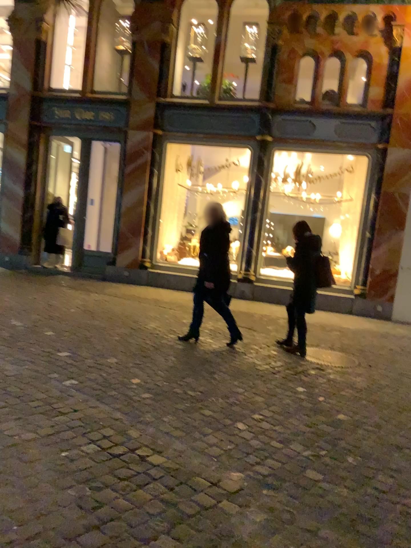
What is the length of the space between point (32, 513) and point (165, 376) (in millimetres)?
1952

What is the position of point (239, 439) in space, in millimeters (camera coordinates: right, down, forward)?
(219, 1065, 2836)

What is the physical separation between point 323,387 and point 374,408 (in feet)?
1.57

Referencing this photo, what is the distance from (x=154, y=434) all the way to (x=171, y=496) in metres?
0.64

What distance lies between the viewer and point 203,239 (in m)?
4.82

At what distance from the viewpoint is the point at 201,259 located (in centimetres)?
480

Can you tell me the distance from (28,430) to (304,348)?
3.15 m

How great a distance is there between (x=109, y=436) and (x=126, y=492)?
0.57 meters

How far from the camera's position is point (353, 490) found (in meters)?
2.39

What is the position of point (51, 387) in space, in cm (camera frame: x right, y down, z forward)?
(-112, 87, 332)

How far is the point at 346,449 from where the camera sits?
2826mm

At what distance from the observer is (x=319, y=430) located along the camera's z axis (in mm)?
3053

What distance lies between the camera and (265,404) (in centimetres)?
341

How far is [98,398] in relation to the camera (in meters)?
3.22

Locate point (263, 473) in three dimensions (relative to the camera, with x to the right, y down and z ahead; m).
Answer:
(0.32, 1.11, 2.47)

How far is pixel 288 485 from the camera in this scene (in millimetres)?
2375

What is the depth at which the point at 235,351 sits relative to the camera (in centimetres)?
474
